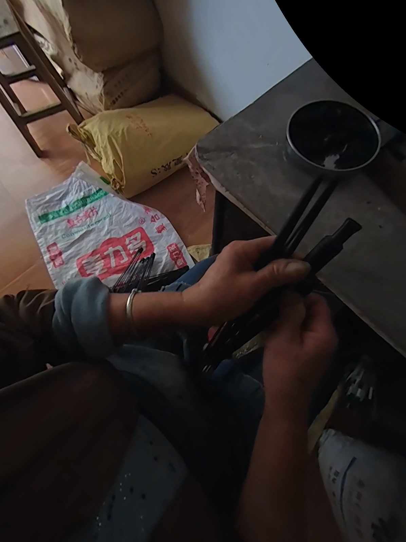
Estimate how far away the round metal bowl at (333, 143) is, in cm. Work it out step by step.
Edge pixels: (285, 137), (381, 137)
True size ~ 15.1 cm
Size in the image = 381 - 285 = 96 px
Focal length ~ 230 px
Distance = focal length * true size / size in the image = 230 * 15.1 / 96 = 36.2 cm
